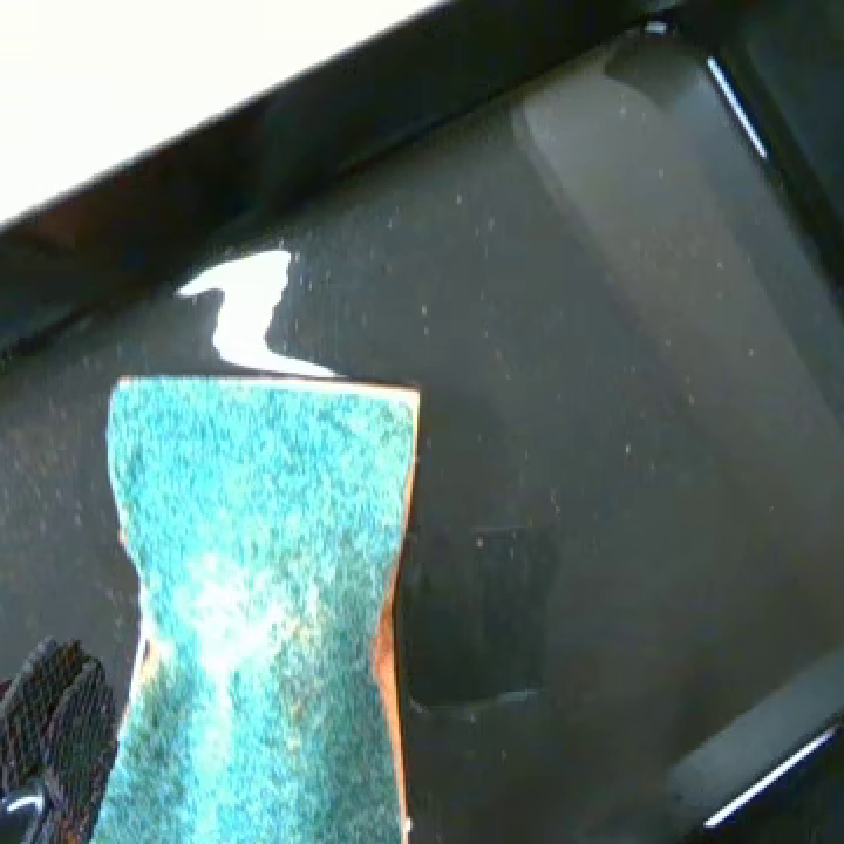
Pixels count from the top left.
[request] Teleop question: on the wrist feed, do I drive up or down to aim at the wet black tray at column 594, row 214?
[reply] up
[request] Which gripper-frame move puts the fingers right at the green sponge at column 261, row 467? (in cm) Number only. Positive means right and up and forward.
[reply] [-3.9, 0.6, 4.7]
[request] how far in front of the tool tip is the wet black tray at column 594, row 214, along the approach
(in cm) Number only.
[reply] 11.3
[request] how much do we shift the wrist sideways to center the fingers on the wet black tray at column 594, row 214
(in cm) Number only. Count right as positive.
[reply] 2.6
